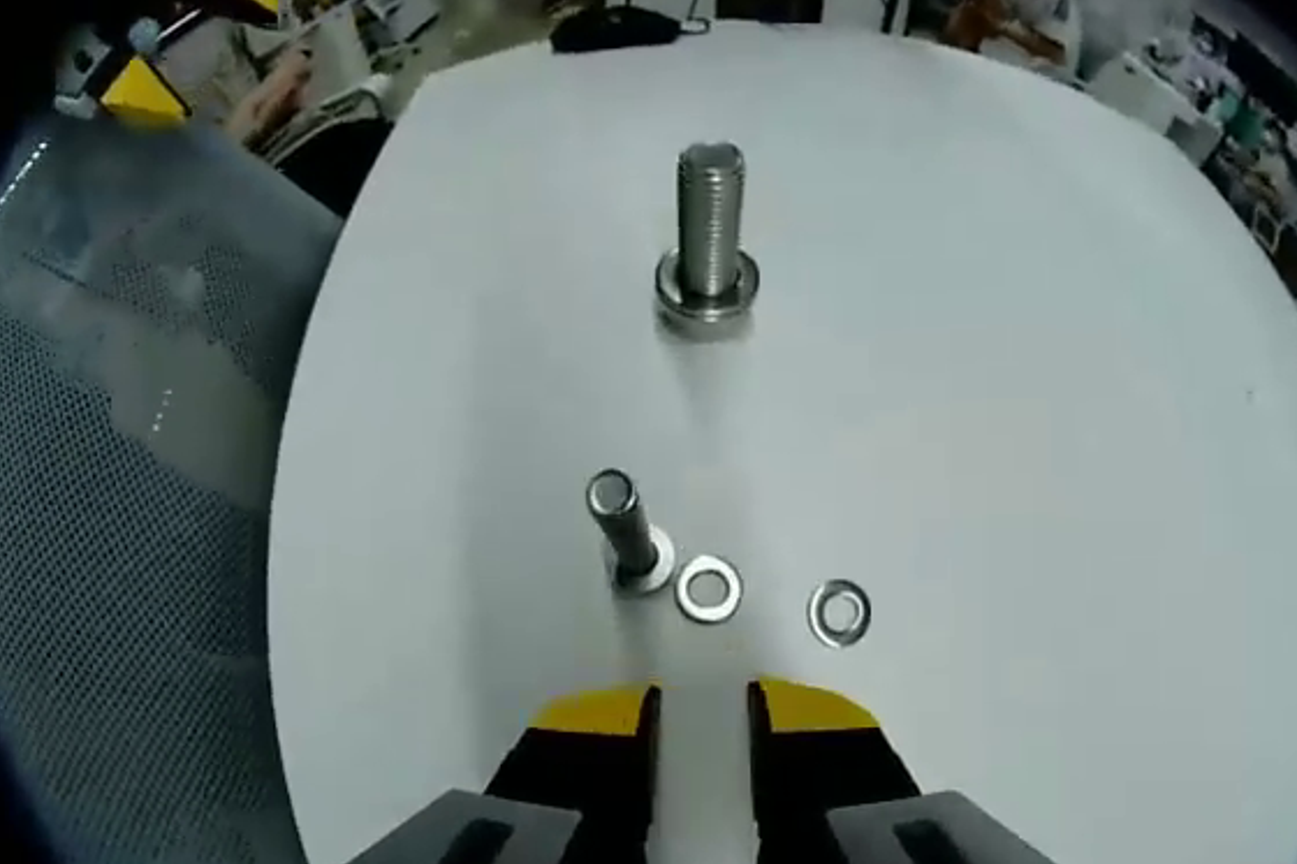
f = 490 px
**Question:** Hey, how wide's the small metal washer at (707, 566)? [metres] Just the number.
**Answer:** 0.019

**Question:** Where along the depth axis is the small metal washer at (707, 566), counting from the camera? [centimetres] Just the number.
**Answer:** 14.2

